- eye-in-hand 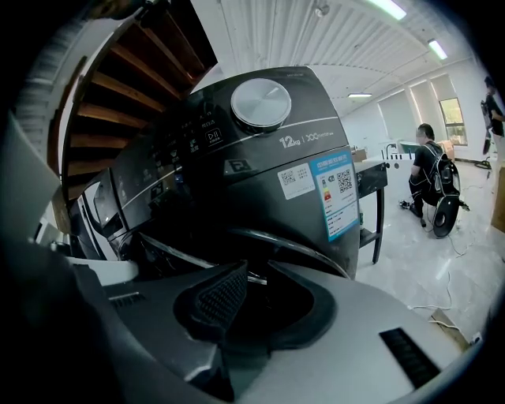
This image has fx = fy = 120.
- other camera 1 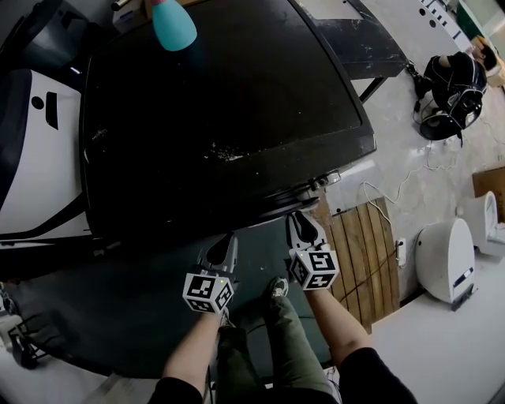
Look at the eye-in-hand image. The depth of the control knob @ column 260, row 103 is 10.1 cm.
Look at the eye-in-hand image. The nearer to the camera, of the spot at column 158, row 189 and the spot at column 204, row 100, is the spot at column 204, row 100.
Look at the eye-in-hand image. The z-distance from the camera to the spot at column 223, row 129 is 12.0 cm.
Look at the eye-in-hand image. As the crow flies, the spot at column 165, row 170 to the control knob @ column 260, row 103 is 13.7 cm.
